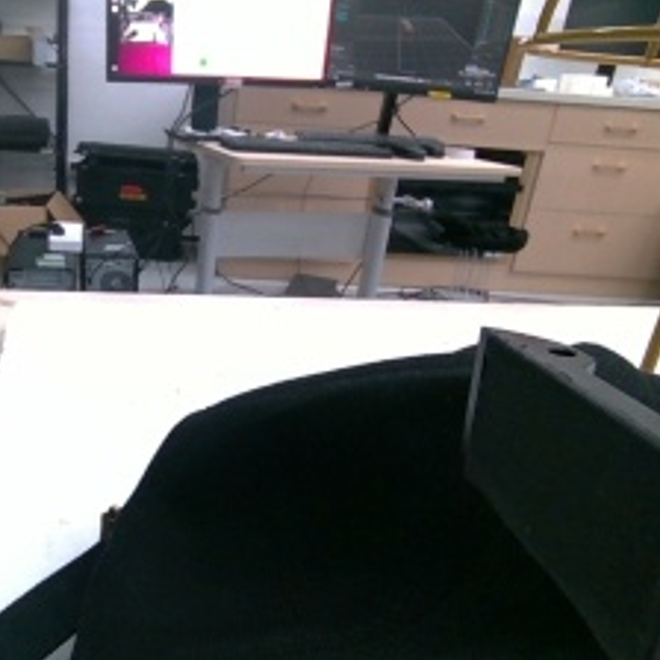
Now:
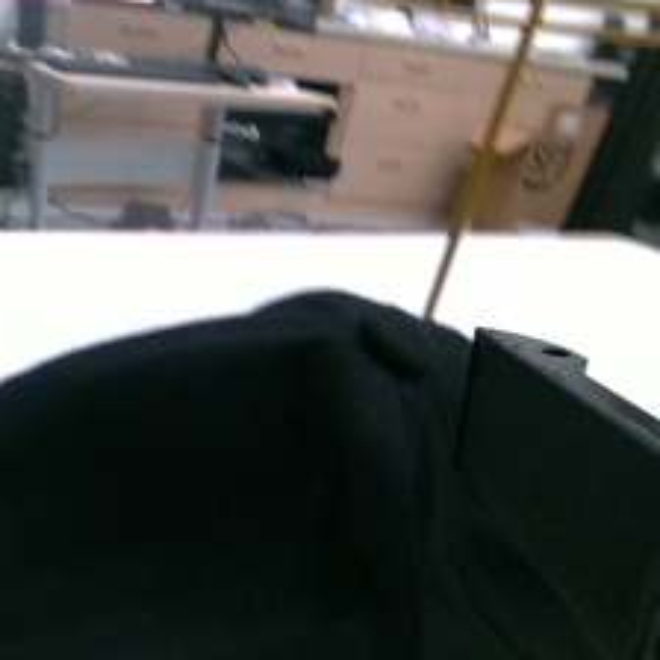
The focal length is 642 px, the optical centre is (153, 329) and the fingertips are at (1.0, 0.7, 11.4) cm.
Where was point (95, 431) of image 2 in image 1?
[280, 461]
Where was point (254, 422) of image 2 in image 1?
[444, 461]
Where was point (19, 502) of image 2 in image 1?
[205, 525]
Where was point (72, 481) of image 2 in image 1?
[256, 509]
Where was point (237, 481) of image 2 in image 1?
[425, 520]
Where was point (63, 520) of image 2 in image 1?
[247, 545]
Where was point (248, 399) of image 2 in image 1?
[437, 437]
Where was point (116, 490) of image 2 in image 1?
[300, 520]
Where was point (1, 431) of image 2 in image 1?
[185, 459]
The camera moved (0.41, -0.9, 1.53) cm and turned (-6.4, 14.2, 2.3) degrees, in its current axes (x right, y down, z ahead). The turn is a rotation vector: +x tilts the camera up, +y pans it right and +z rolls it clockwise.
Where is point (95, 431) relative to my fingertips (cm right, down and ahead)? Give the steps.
Match in image 1: (280, 461)
Lens distortion: small
Without the rotation = (280, 461) rotated by (6.4, -14.2, -2.3) degrees = (122, 384)
Parallax in y = 384 - 431 = -47 px
Pixels from centre = 384 - 329 = 55 px
Depth = (focal length · move down - pixels from centre · move ahead) / parallax = (642 · (-0.9) - 55 · 1.53) / (-47) = (-577.8 - 84.15) / (-47) = -661.95 / (-47) = 14.1 cm
Right of the camera = (x - centre x) · depth / focal length = (95 - 153) · 14.1 / 642 = -1.3 cm
Down from the camera = (y - centre y) · depth / focal length = (431 - 329) · 14.1 / 642 = 2.2 cm
Offset = (right, down, depth) - fingertips = (-1.3, 2.2, 14.1) - (1.0, 0.7, 11.4) = (-2.3, 1.5, 2.7) cm
Between the fingers? no
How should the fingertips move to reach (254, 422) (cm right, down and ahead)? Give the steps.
Match in image 1: (444, 461)
Lens distortion: small
Without the rotation = (444, 461) rotated by (6.4, -14.2, -2.3) degrees = (269, 373)
Parallax in y = 373 - 422 = -49 px
Pixels from centre = 373 - 329 = 44 px
Depth = (focal length · move down - pixels from centre · move ahead) / parallax = (642 · (-0.9) - 44 · 1.53) / (-49) = (-577.8 - 67.32) / (-49) = -645.12 / (-49) = 13.2 cm
Right of the camera = (x - centre x) · depth / focal length = (254 - 153) · 13.2 / 642 = 2.1 cm
Down from the camera = (y - centre y) · depth / focal length = (422 - 329) · 13.2 / 642 = 1.9 cm
Offset = (right, down, depth) - fingertips = (2.1, 1.9, 13.2) - (1.0, 0.7, 11.4) = (1.1, 1.2, 1.8) cm
Between the fingers? maybe
